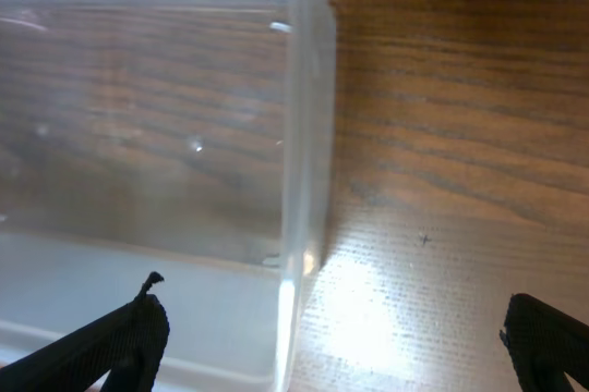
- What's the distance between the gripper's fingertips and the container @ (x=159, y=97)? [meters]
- 0.196 m from the fingertips.
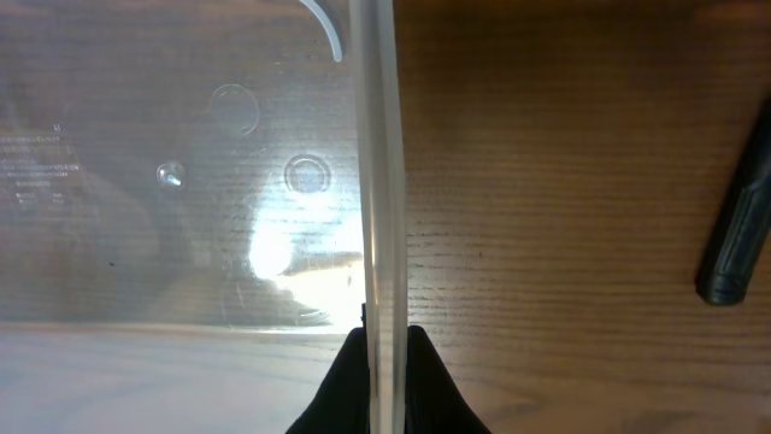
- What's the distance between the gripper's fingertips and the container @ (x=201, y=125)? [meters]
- 0.124 m from the fingertips.
